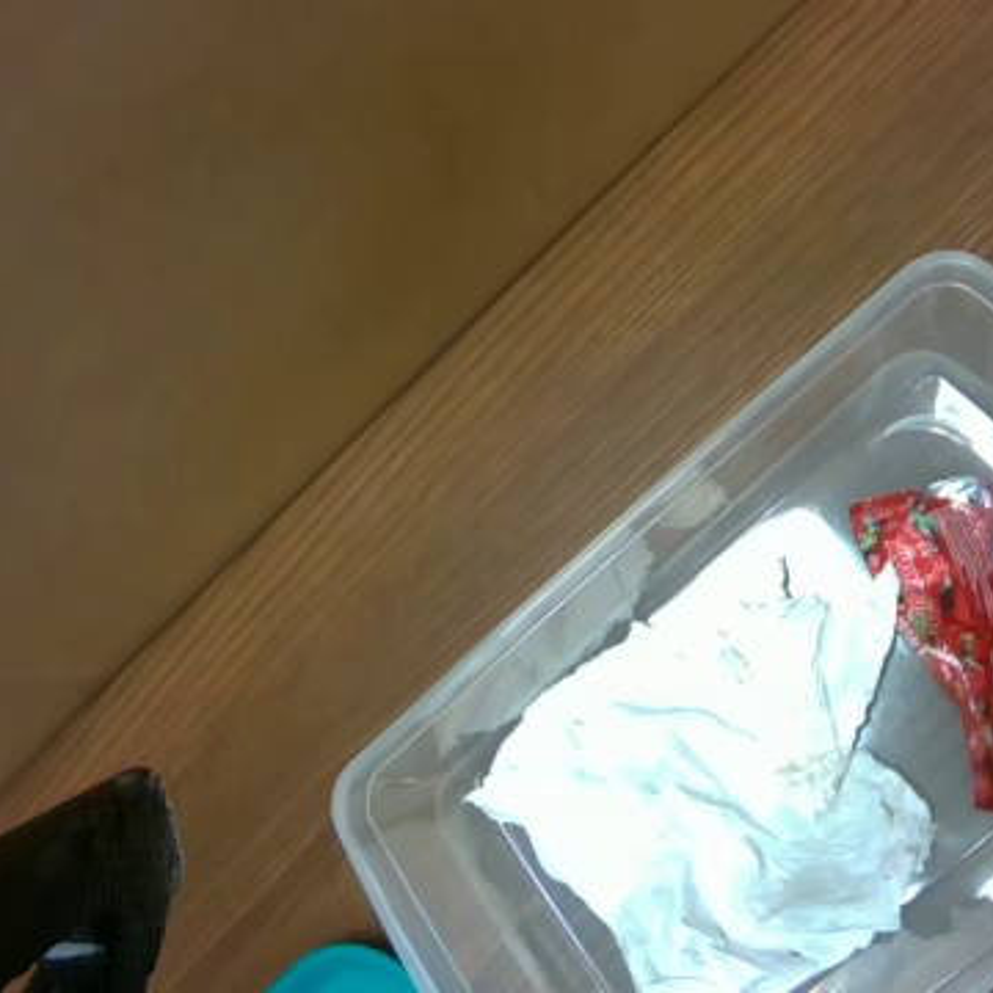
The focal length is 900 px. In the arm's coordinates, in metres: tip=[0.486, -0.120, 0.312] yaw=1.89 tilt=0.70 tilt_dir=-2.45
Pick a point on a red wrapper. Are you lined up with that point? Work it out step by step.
Red wrapper: at (933, 533)
Spot straight below the gripper: (812, 725)
Error right in the picture ≈ 0.051 m
Error up in the picture ≈ 0.078 m
Picture right, in the arm's axes = (cos(yaw), sin(yaw)) = (cos(1.89), sin(1.89)) = (-0.314, 0.949)
Picture up, in the arm's axes = (-sin(yaw), cos(yaw)) = (-0.949, -0.314)
Move = error right × picture right + error up × picture up = 0.051 × (-0.314, 0.949) + 0.078 × (-0.949, -0.314) = (-0.090, 0.024) m
New position = tip + move = (0.486, -0.120) + (-0.090, 0.024) = (0.396, -0.096) m
Length of the move = √((-0.090)² + 0.024²) = 0.093 m
Lined up (within 0.02 m)? 0.093 ≥ 0.02, so no
